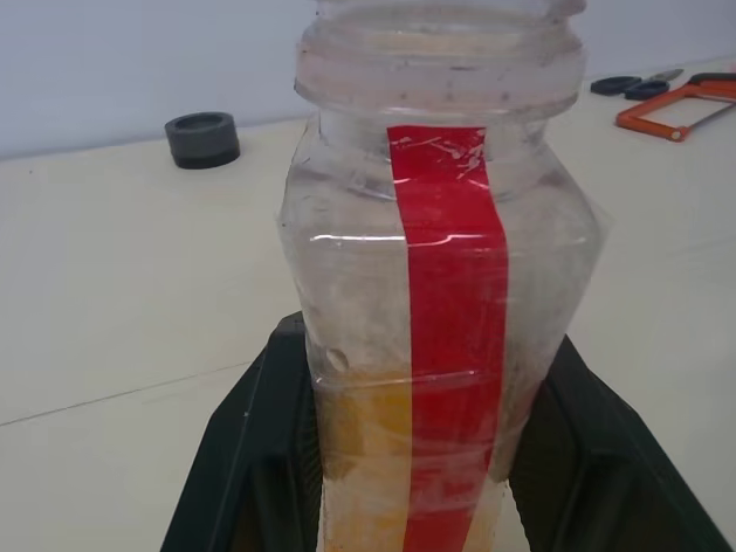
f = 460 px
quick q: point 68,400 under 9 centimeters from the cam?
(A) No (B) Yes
(A)

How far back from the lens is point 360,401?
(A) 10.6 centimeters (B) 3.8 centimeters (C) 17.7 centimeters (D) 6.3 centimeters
(D)

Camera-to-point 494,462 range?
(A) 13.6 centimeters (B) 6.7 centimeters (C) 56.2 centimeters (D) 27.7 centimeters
(B)

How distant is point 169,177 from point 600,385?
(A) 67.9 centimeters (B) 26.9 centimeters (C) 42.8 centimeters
(C)

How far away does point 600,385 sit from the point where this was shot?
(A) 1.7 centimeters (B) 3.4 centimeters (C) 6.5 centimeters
(C)

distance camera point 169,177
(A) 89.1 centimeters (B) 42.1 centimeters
(B)

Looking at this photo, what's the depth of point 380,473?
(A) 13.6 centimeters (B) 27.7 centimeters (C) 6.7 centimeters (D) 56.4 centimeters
(C)

